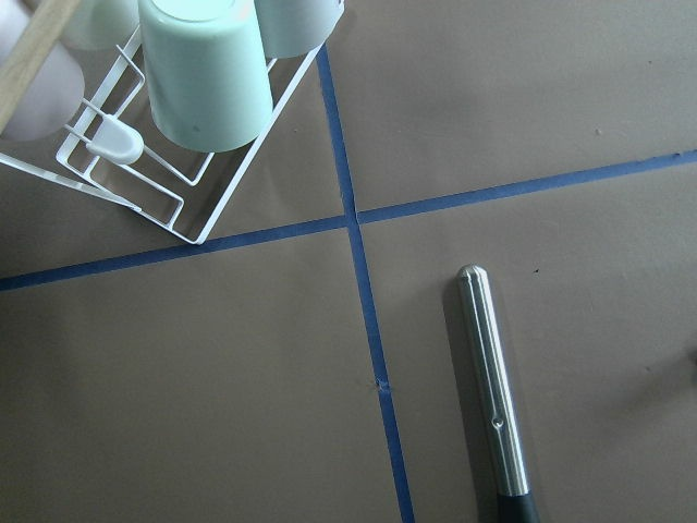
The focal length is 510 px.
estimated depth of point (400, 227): 0.40 m
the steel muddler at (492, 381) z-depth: 0.38 m
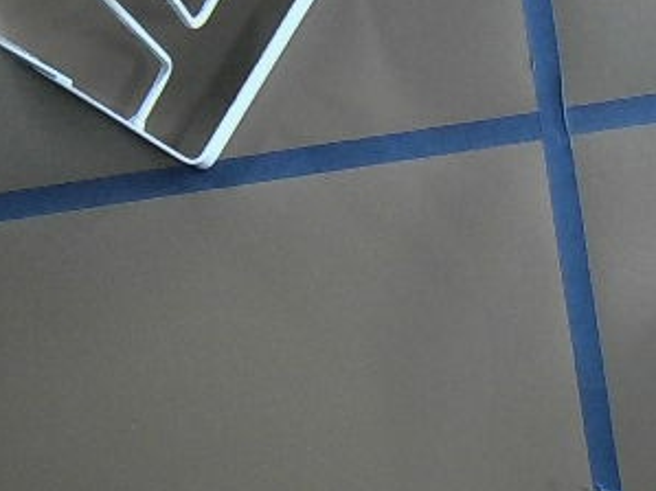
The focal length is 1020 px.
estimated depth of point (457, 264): 0.36 m
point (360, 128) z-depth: 0.36 m
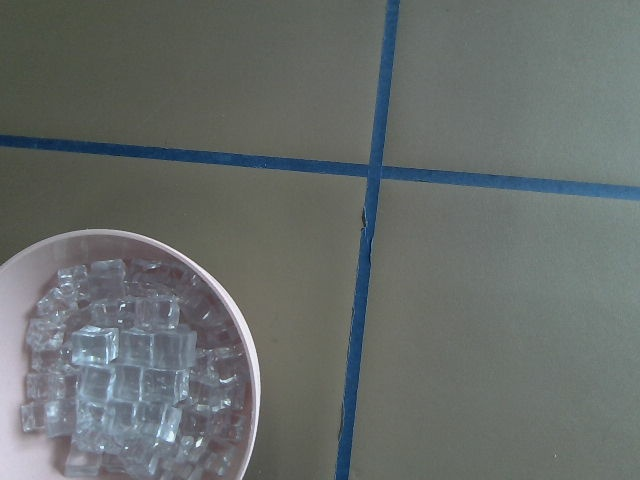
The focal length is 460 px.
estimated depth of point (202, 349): 0.31 m
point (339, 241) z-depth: 0.36 m
